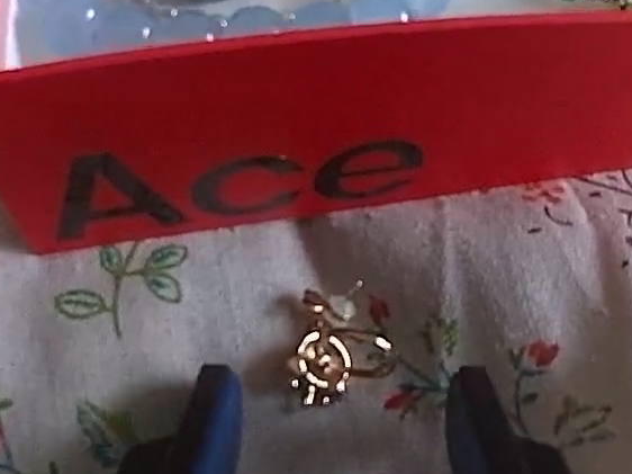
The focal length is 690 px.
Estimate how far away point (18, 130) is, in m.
0.096
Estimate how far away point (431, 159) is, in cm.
13.1
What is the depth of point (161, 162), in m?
0.113
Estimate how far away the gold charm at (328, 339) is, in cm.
13.9
